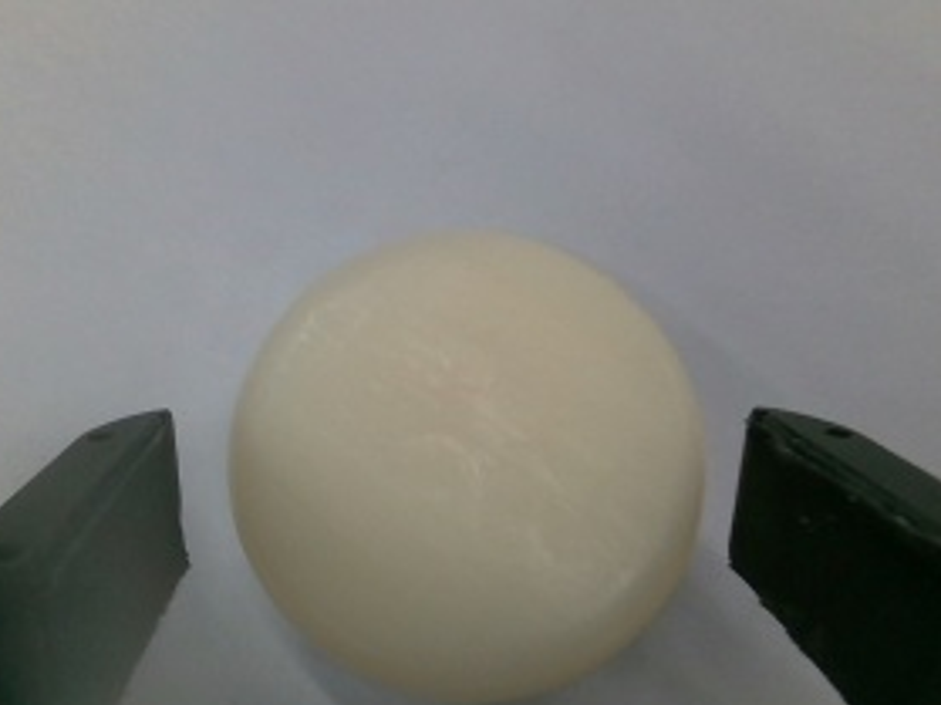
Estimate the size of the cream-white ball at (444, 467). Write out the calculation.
True size ≈ 6.5 cm
Endpoints: (231, 467), (703, 467)
Apparent size = 703 − 231 = 472 px
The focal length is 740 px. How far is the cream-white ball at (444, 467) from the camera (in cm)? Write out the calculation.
Depth = focal length × true size / apparent size = 740 × 6.5 / 472 = 10.2 cm
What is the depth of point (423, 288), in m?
0.106
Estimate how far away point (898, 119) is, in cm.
14.8
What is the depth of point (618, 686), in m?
0.120
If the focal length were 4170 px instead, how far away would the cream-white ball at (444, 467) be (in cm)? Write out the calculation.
Depth = focal length × true size / apparent size = 4170 × 6.5 / 472 = 57.4 cm
